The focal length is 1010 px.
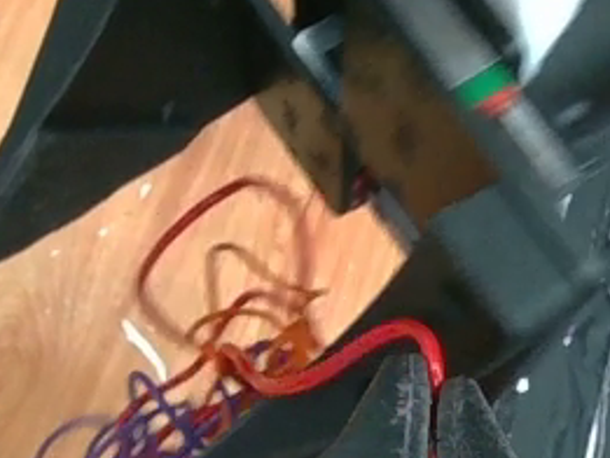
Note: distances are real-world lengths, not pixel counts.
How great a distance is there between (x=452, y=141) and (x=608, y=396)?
374mm

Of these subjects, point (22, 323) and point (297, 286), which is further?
point (297, 286)

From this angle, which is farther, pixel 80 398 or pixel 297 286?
pixel 297 286

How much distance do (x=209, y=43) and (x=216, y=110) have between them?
27 millimetres

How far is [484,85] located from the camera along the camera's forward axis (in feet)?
0.474

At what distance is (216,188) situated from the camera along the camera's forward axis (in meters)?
0.462

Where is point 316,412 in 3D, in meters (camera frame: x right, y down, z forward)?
(0.002, 0.032, 0.175)

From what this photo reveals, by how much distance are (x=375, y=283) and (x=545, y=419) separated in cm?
10.6

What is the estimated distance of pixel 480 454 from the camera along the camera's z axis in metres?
0.103

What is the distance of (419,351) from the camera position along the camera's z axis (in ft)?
0.513

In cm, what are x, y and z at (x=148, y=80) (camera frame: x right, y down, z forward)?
(-3.2, -3.1, 21.9)

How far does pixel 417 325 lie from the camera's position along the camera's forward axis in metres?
0.155

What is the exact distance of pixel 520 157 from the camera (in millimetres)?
140

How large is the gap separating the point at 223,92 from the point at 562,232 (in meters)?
0.122

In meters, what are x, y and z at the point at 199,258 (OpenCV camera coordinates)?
(-0.044, 0.013, 0.451)

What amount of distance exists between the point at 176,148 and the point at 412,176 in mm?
90

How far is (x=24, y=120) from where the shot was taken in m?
0.212

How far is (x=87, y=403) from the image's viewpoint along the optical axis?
0.421m

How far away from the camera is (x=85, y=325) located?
42.9cm

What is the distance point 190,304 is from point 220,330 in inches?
0.70
